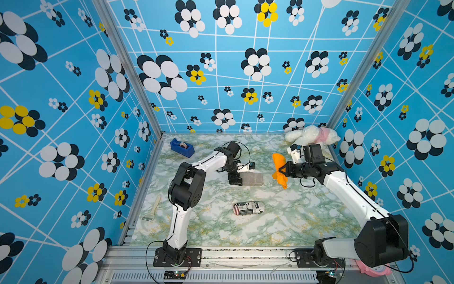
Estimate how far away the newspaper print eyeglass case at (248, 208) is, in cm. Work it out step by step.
Real size ~ 15.5 cm
Opposite edges: (233, 209), (264, 206)
Apparent size = sqrt((264 - 233)**2 + (209 - 206)**2) = 31 px
Focal length ~ 170 px
Distance from the camera = focal length * real size / apparent size = 170 * 15.5 / 31 = 85.0 cm
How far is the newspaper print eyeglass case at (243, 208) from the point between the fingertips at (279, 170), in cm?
25.8
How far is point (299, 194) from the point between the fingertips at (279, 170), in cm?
22.5
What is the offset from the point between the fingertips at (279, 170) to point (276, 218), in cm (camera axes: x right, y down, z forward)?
-0.9, 24.1, 2.4
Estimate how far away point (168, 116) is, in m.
1.164
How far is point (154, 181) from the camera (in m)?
0.996
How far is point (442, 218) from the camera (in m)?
0.577
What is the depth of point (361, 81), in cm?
92.3
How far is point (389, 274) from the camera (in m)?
0.711
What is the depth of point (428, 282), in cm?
61.9
